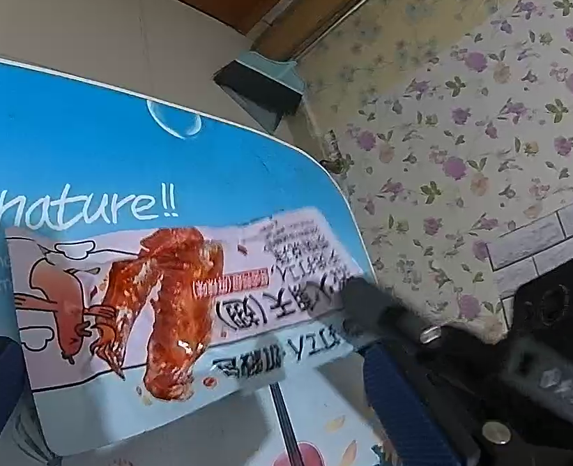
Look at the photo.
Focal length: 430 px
Seen from the camera, the spot at pixel (330, 304) lies at a depth of 217 millimetres.
From the viewpoint of this photo, the spot at pixel (210, 137) is 227 millimetres away.
Along the camera's viewing axis, the spot at pixel (135, 110) is 192 millimetres out.
In this photo, of the spot at pixel (507, 2) and the spot at pixel (321, 183), the one closer to the camera is the spot at pixel (321, 183).
In this image, the depth of the spot at pixel (128, 342) is roughly 130 millimetres.
Relative to the camera, the spot at pixel (110, 49) sits at a depth of 1034 millimetres.
